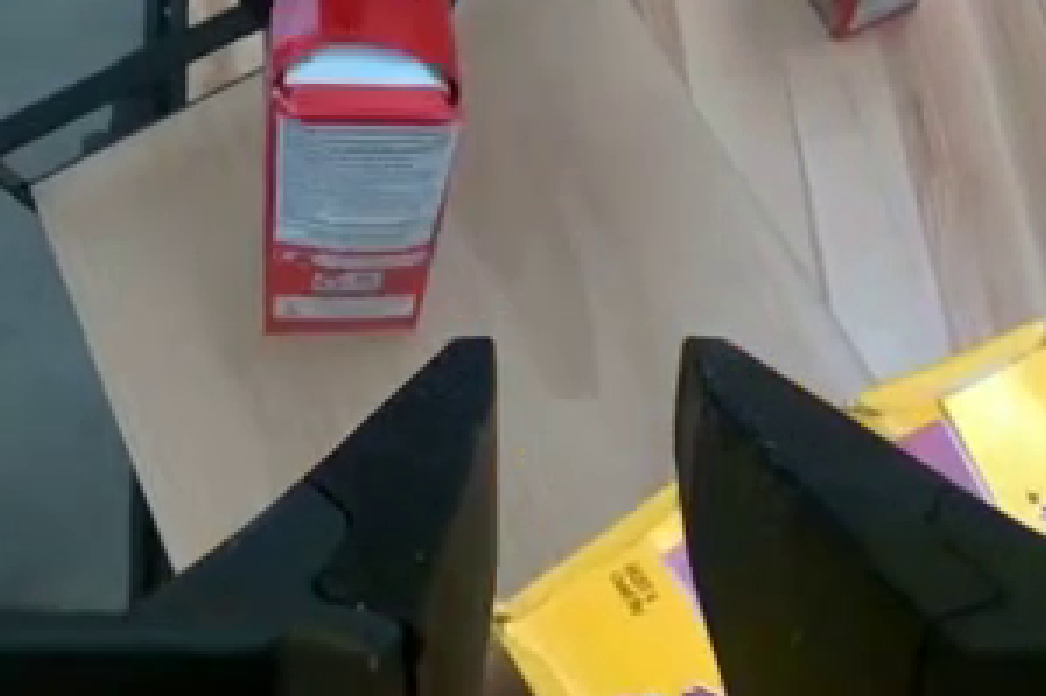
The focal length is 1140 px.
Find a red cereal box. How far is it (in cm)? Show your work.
Pixel: (365, 71)
Endpoints: (267, 69), (456, 69)
Size in the image = 456 − 267 = 189 px
Physical size ≈ 3.6 cm
Distance = focal length × physical size ÷ size in the image = 1140 × 3.6 ÷ 189 = 21.7 cm
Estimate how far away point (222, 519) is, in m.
0.312
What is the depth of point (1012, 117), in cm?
49.1
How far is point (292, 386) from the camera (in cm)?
32.4
